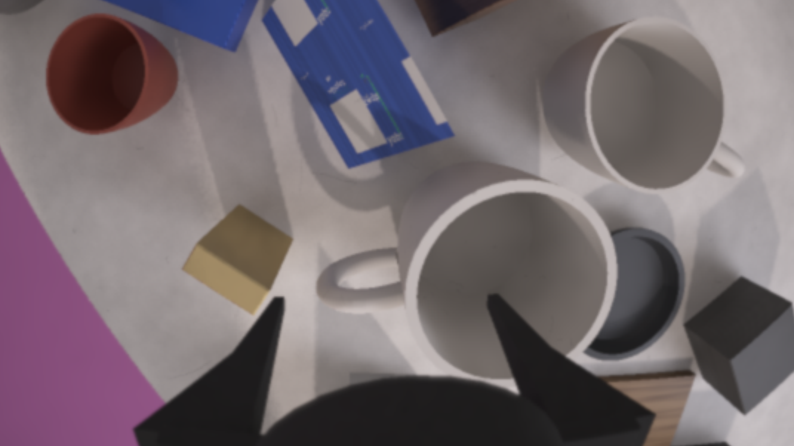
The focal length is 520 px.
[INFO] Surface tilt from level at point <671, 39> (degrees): 89°
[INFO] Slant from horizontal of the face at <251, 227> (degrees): 90°
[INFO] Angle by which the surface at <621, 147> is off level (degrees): 0°
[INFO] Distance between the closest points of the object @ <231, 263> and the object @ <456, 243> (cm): 1.7 cm
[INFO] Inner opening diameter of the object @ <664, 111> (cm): 7.4 cm
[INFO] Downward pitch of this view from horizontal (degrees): 76°
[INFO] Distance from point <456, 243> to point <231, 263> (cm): 12.7 cm
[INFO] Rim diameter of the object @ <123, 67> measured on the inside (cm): 5.0 cm
